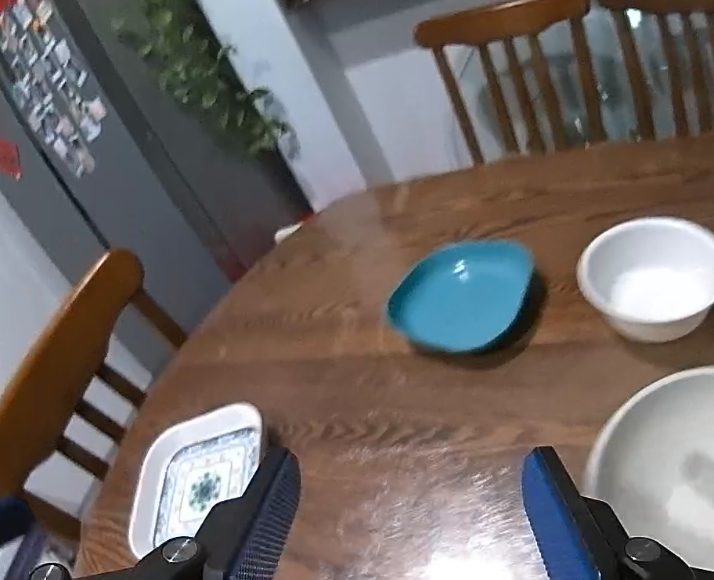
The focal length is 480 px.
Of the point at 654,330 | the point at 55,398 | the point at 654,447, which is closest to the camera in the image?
the point at 654,447

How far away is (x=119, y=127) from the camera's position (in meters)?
1.06

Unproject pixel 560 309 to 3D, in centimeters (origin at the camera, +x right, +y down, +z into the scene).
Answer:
(16.9, 1.5, 37.7)

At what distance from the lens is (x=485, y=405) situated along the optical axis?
34.2cm

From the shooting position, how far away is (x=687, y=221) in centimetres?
38.2

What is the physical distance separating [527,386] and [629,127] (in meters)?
1.16

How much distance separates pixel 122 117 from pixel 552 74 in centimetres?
110.5

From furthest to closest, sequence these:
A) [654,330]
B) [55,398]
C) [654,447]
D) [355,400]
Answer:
1. [55,398]
2. [355,400]
3. [654,330]
4. [654,447]

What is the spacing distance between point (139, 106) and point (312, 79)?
48.9 cm

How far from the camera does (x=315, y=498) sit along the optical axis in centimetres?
34.5

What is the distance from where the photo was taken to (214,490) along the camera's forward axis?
381 millimetres

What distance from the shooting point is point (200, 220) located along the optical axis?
126.2 cm

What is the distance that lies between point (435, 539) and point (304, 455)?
14.2 centimetres

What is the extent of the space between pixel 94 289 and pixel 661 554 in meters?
0.71

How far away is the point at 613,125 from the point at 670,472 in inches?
48.09

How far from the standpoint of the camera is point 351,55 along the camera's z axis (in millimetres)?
1368

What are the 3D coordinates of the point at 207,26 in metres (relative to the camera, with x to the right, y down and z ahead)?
(-0.457, -0.782, 1.234)

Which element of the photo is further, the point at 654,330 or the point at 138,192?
the point at 138,192

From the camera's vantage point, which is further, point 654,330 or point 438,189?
point 438,189

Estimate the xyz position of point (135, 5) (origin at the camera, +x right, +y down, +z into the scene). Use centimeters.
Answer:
(-61.3, -76.9, 103.7)

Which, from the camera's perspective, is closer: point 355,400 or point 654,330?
point 654,330

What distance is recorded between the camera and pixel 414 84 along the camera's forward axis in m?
1.37

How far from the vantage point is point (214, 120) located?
4.255 ft
